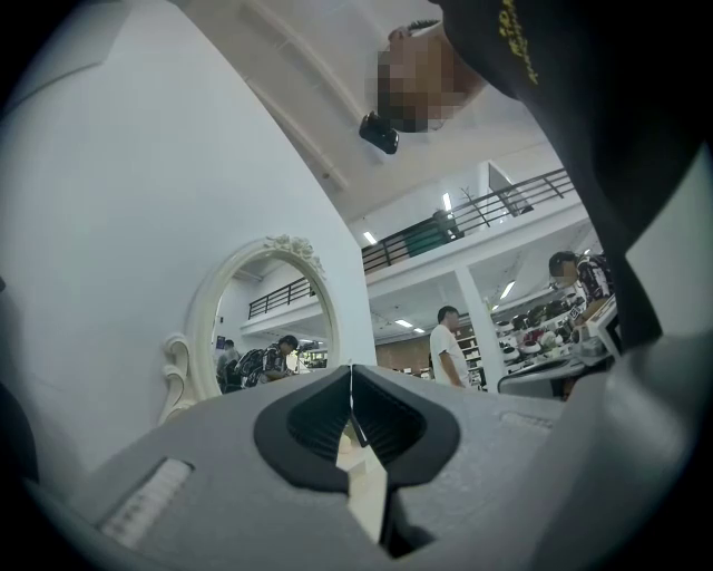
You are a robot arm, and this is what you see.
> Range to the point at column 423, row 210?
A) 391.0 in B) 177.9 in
B)
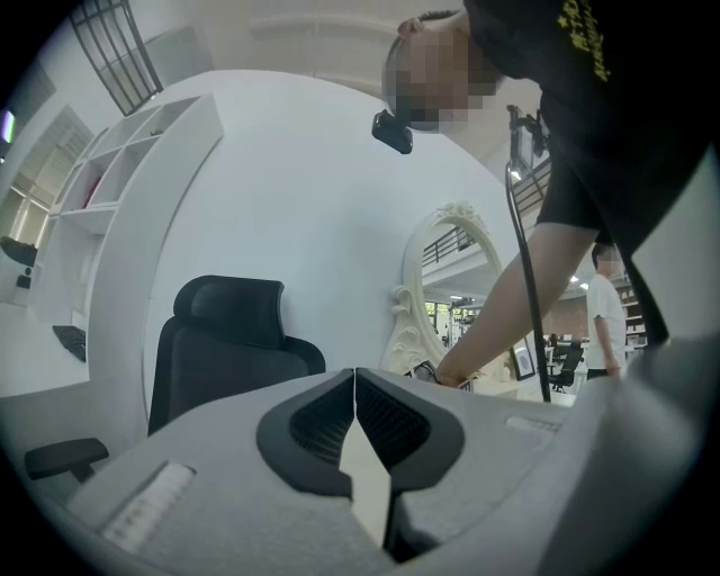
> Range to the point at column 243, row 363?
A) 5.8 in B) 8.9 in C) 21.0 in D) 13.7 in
D)
